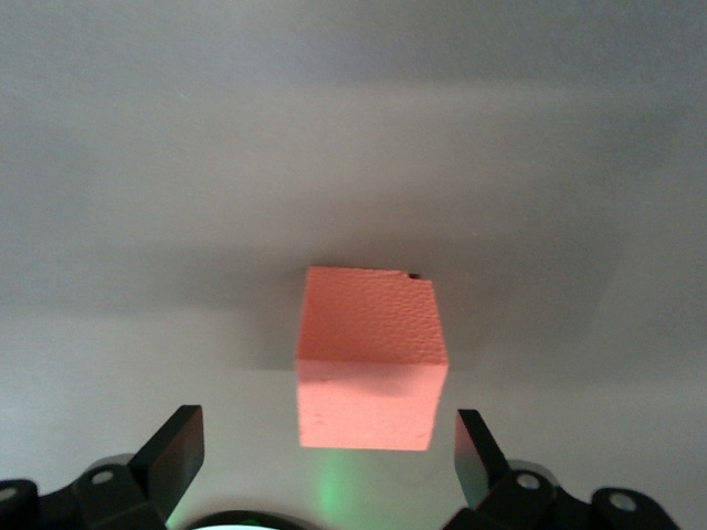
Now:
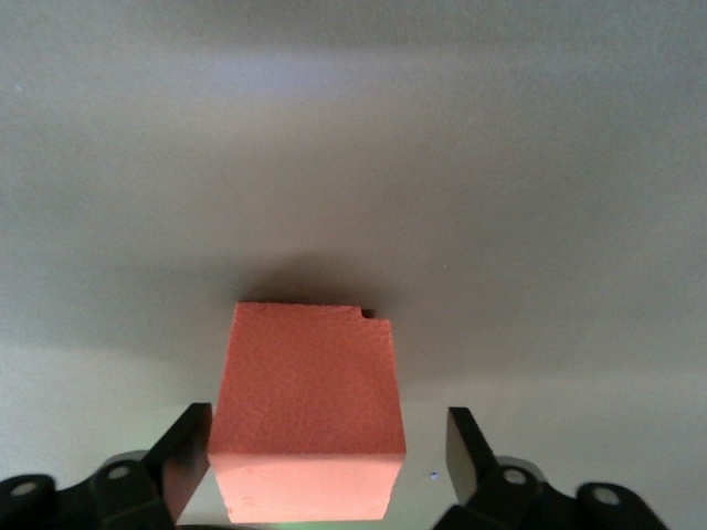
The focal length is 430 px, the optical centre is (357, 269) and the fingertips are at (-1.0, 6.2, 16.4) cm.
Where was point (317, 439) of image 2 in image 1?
[378, 354]
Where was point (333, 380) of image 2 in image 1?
[388, 318]
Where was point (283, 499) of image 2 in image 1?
[346, 418]
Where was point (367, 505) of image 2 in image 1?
[414, 429]
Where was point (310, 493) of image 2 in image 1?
[369, 409]
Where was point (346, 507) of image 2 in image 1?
[397, 431]
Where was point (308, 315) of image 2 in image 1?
[367, 275]
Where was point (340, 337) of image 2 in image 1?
[393, 290]
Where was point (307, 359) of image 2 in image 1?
[368, 304]
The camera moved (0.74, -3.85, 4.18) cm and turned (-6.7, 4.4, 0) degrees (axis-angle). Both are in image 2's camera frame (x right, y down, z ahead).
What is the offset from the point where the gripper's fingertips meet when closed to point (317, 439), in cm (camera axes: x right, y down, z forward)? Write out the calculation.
Match in image 1: (378, 354)
Lens distortion: small
With the camera's turn undone = (378, 354) rotated by (6.7, -4.4, 0) degrees = (345, 303)
Shift in y = 303 − 439 = -136 px
Pixels from centre = 303 − 269 = 34 px
Depth = (focal length × move down − pixels from centre × move ahead) ÷ shift = (430 × (-3.85) − 34 × 4.18) ÷ (-136) = (-1655.5 − 142.12) ÷ (-136) = -1797.62 ÷ (-136) = 13.2 cm
Right of the camera = (x − centre x) × depth ÷ focal length = (317 − 357) × 13.2 ÷ 430 = -1.2 cm
Down from the camera = (y − centre y) × depth ÷ focal length = (439 − 269) × 13.2 ÷ 430 = 5.2 cm
Offset = (right, down, depth) − fingertips = (-1.2, 5.2, 13.2) − (-1.0, 6.2, 16.4) = (-0.2, -1.0, -3.2) cm
If I closed now, would that point be between the fingertips? maybe
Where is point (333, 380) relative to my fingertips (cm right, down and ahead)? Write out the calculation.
Match in image 1: (388, 318)
Lens distortion: small
With the camera's turn undone = (388, 318) rotated by (6.7, -4.4, 0) degrees = (355, 267)
Shift in y = 267 − 380 = -113 px
Pixels from centre = 267 − 269 = -2 px
Depth = (focal length × move down − pixels from centre × move ahead) ÷ shift = (430 × (-3.85) − (-2) × 4.18) ÷ (-113) = (-1655.5 − (-8.36)) ÷ (-113) = -1647.14 ÷ (-113) = 14.6 cm
Right of the camera = (x − centre x) × depth ÷ focal length = (333 − 357) × 14.6 ÷ 430 = -0.8 cm
Down from the camera = (y − centre y) × depth ÷ focal length = (380 − 269) × 14.6 ÷ 430 = 3.8 cm
Offset = (right, down, depth) − fingertips = (-0.8, 3.8, 14.6) − (-1.0, 6.2, 16.4) = (0.2, -2.4, -1.8) cm
If I closed now, would that point be between the fingertips? no
